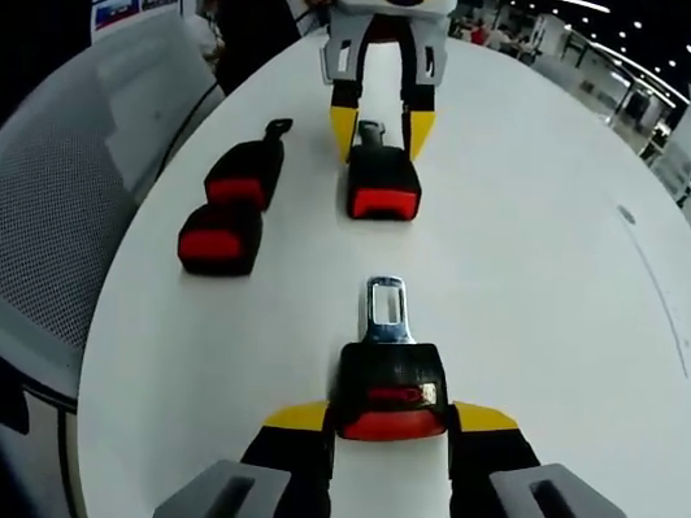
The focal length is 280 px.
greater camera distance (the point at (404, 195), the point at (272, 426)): The point at (404, 195).
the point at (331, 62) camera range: 17.3 centimetres.
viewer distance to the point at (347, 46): 16.9 centimetres.
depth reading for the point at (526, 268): 18.4 centimetres.
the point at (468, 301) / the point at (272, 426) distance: 14.0 centimetres.
